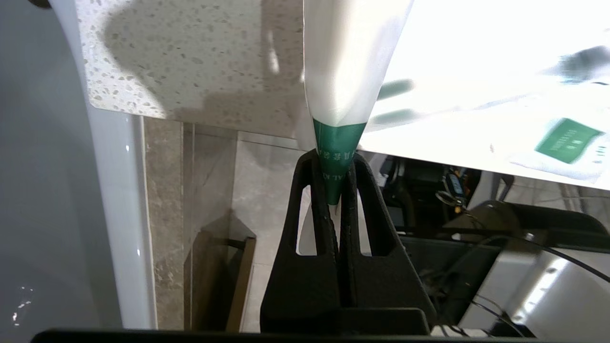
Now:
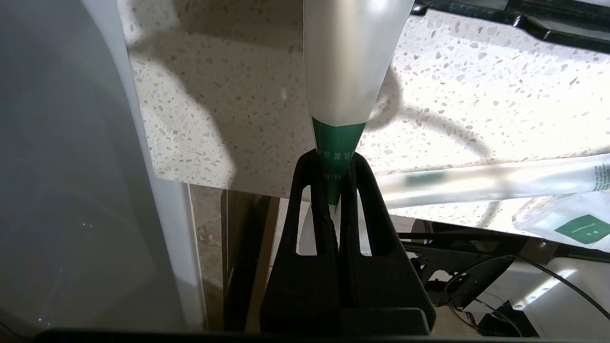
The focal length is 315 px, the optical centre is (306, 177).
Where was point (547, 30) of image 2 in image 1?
out of view
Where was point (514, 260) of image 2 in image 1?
[503, 249]
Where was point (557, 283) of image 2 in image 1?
[555, 278]
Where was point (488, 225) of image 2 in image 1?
[467, 160]
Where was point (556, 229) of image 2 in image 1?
[539, 149]
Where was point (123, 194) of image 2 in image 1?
[75, 250]
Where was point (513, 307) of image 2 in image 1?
[513, 319]
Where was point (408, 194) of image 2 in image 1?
[376, 115]
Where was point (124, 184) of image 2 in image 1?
[78, 237]
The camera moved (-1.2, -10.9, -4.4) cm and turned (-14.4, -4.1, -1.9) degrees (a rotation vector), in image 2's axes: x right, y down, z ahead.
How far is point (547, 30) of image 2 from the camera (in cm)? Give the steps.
Match in image 1: out of view, so can't triangulate
Estimated depth ≈ 11.0 cm
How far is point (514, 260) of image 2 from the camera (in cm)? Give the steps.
Match in image 1: (503, 249)
Lens distortion: small
With the camera's turn undone = (503, 249) rotated by (14.4, 4.1, 1.9) degrees = (528, 177)
Disparity in y = 177 - 260 = -83 px
Pixels from centre = 177 - 177 = 0 px
Depth = (focal length · move down - pixels from centre · move ahead) / disparity = (315 · (-10.9) - 0 · (-4.4)) / (-83) = (-3433.5 - 0) / (-83) = -3433.5 / (-83) = 41.4 cm
